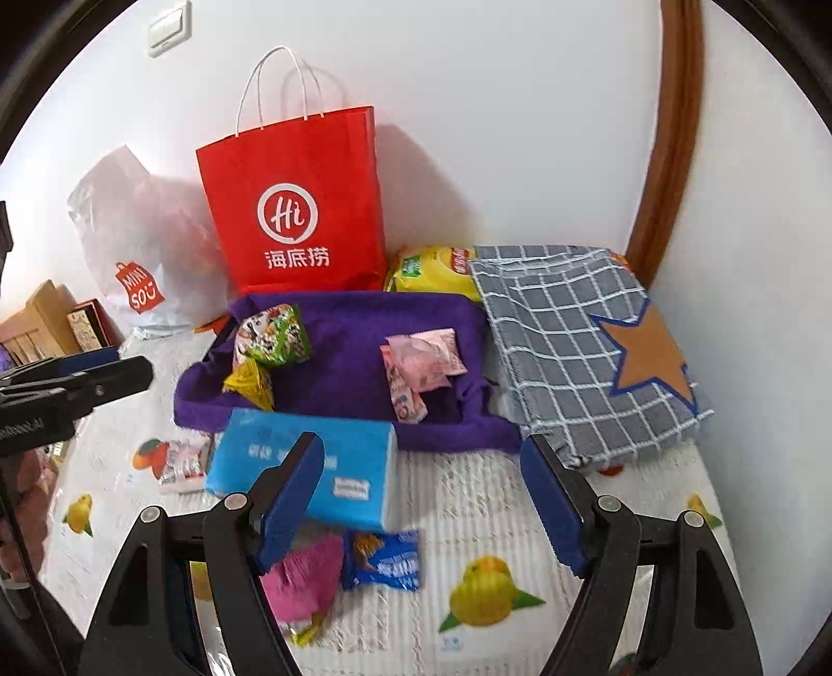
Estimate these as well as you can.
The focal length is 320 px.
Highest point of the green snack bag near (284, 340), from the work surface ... 7.1 cm.
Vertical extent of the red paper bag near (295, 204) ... 26.1 cm.
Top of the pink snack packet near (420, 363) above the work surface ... 5.0 cm.
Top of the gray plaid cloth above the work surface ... 7.7 cm.
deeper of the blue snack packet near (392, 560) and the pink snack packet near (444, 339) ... The pink snack packet.
